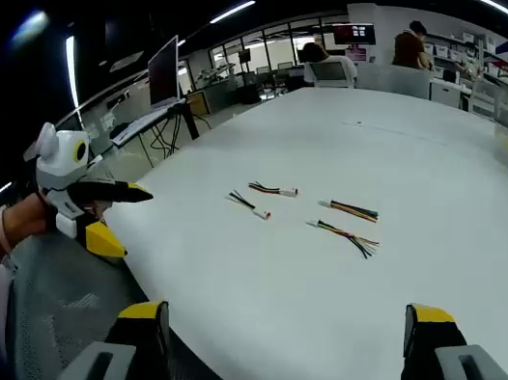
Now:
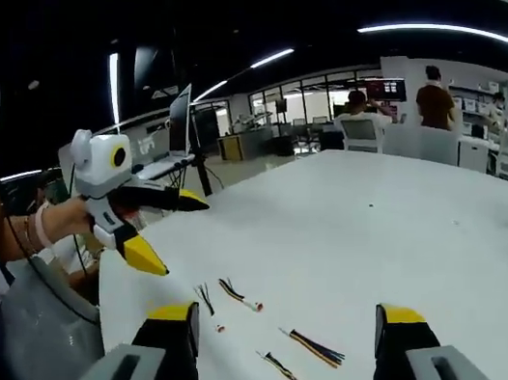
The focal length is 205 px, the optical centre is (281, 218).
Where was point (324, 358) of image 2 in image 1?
[364, 216]
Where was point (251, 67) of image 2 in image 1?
[210, 22]
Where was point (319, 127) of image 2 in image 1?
[285, 73]
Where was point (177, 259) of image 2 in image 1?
[196, 181]
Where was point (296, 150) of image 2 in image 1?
[263, 97]
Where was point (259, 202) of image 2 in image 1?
[256, 129]
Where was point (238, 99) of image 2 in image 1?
[197, 56]
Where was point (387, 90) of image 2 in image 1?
[356, 34]
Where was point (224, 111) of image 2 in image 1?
[184, 70]
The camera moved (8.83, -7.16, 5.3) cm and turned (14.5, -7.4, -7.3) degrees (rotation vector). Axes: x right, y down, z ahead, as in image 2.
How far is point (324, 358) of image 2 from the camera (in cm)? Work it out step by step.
In image 1: (364, 216)
Lens distortion: too large to triangulate
Estimated depth ~ 17.3 cm
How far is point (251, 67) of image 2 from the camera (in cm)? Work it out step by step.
In image 1: (210, 22)
Lens distortion: too large to triangulate
Estimated depth ~ 418.6 cm
